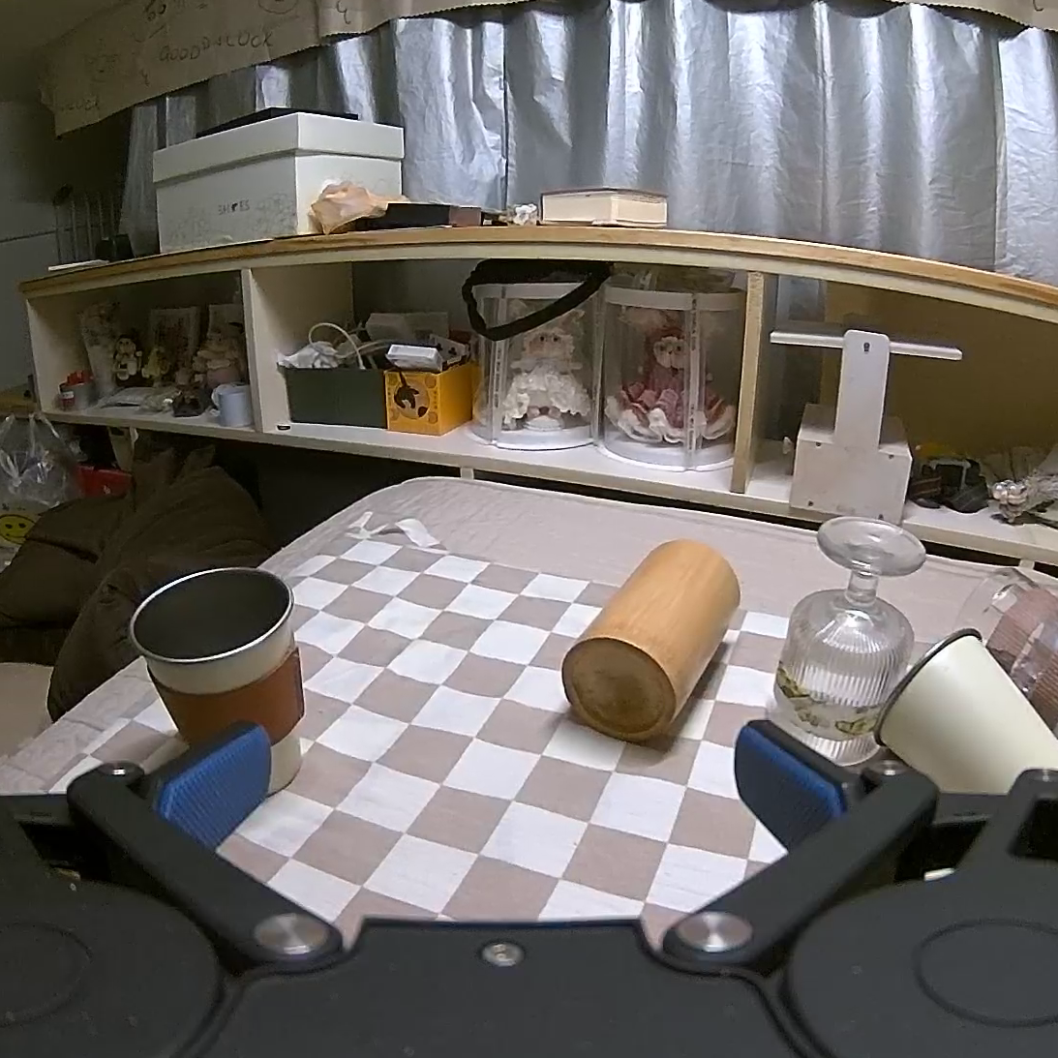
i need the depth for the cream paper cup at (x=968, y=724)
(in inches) approx. 11.5 inches
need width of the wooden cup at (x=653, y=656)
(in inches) approx. 2.6 inches
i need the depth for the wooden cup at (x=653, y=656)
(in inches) approx. 13.9 inches
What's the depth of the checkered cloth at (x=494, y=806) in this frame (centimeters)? approx. 34.5 centimeters
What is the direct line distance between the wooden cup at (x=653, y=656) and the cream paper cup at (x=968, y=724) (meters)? approx. 0.166 meters
